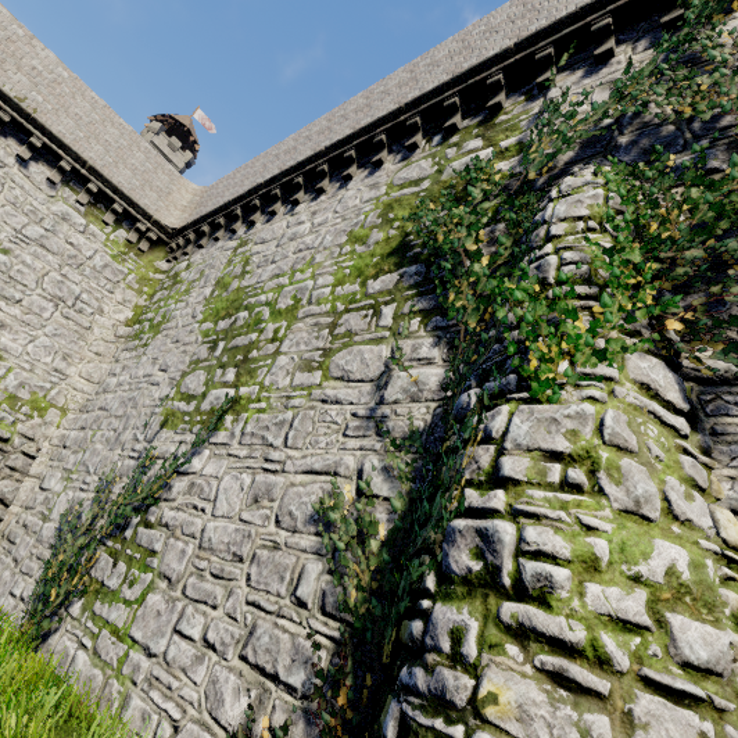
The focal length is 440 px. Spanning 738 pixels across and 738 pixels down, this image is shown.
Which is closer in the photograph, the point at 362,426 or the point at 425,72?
the point at 362,426

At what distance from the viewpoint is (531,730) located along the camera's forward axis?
9.52 ft

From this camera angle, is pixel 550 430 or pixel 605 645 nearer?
pixel 605 645

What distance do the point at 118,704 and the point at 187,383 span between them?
6206mm

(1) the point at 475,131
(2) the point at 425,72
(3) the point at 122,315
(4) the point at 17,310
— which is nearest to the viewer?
(1) the point at 475,131

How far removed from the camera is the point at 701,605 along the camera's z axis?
10.5 ft

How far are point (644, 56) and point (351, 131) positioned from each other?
22.8 feet

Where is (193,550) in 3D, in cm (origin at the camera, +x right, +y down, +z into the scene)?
(-292, 298, 738)

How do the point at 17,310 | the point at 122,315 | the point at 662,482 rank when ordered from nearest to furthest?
1. the point at 662,482
2. the point at 17,310
3. the point at 122,315

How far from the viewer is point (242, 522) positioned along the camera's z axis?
707 cm

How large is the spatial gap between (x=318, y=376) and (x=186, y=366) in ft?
16.6

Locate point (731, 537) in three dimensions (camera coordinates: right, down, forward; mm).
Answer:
(2773, 1281, 3557)

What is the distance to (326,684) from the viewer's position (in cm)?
496

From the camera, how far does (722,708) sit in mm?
2917

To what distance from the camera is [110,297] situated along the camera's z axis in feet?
52.3

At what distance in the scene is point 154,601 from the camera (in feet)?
23.9

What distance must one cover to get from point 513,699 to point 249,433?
6.16 m

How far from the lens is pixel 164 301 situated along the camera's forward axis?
15072 millimetres

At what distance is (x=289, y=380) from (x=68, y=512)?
261 inches

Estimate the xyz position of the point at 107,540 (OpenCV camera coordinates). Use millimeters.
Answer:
(-5382, 3498, 9077)

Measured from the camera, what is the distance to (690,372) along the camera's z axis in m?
4.50

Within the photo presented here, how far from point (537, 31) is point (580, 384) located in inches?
333

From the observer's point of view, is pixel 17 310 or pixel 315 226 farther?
pixel 17 310
